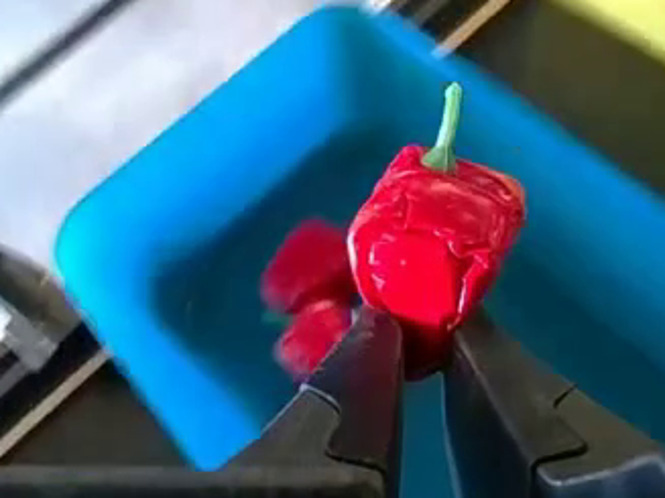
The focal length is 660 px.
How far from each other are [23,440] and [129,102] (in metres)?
1.239

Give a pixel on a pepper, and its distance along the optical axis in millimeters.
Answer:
(436, 240), 98 millimeters

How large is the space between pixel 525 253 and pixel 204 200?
0.114 meters

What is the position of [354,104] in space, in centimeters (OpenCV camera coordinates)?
(0.9, -5.5, 24.7)

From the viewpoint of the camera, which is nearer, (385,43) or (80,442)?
(385,43)

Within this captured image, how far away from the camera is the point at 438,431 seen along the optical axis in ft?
0.695

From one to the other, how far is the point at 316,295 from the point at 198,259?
5.8cm

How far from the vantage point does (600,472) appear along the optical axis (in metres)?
0.058

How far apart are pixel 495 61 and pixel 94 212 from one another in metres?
0.167

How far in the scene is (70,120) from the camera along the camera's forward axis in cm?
140.5

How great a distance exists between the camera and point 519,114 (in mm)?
177

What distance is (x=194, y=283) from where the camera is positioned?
24.9 cm

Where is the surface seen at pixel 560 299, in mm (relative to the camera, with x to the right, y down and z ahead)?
(76, 17, 216)

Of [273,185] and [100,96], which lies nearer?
[273,185]

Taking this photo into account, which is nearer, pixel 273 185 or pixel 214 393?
pixel 214 393

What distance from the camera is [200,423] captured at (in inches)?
8.21

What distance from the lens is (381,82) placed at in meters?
0.228

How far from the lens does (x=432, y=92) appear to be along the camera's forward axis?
8.09 inches
